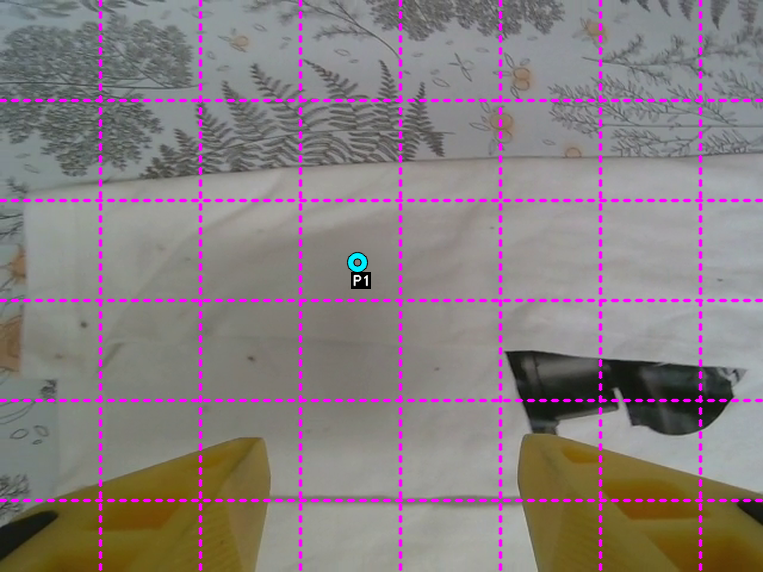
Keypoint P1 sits 140 mm from the gripper's fingertips.
